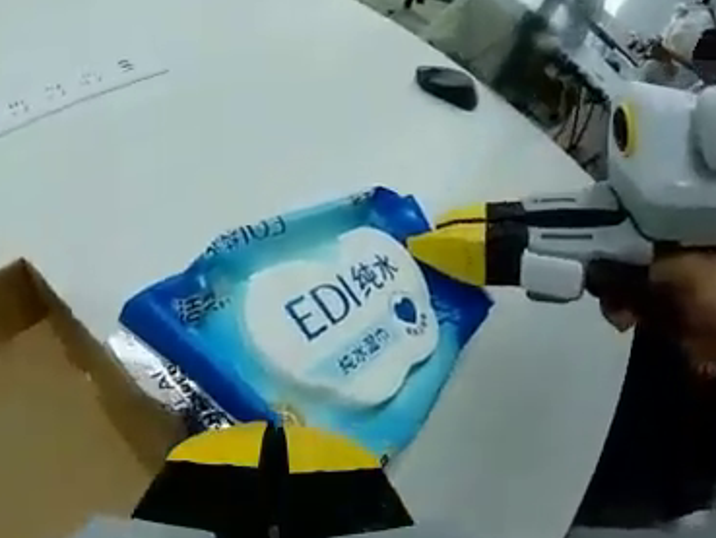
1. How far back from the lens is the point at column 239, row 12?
48.1cm
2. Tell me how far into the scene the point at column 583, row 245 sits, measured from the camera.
17.3cm
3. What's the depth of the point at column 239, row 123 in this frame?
34.9cm
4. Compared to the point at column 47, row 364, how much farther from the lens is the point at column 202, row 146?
14.1cm
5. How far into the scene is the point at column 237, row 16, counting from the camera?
47.2cm
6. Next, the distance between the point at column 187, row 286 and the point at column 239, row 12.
51.3cm
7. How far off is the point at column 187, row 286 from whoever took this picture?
14.0cm
